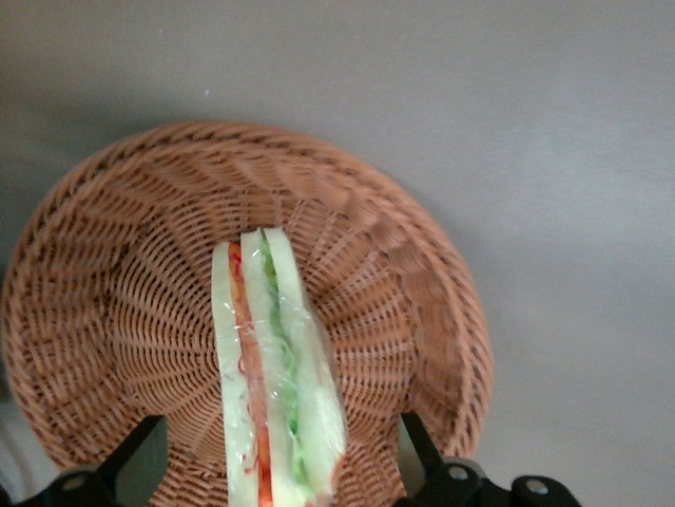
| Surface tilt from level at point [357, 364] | 5° |
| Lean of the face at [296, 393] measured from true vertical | 35° |
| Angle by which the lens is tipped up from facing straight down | 15° |
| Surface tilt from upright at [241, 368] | 44° |
